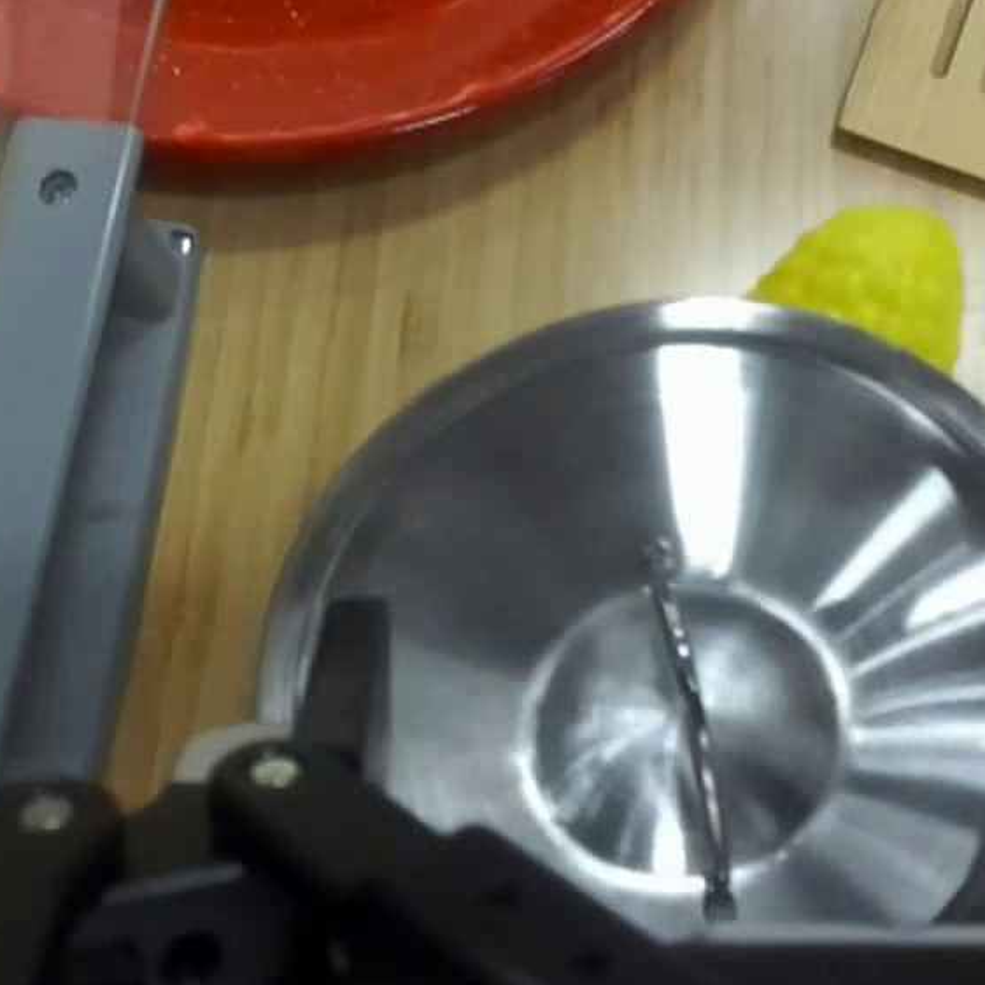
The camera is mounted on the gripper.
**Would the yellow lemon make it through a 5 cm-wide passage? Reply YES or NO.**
YES.

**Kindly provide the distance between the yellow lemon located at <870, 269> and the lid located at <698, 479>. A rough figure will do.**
4 cm.

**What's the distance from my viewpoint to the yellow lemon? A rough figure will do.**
18 cm.

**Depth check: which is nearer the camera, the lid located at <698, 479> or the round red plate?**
The lid.

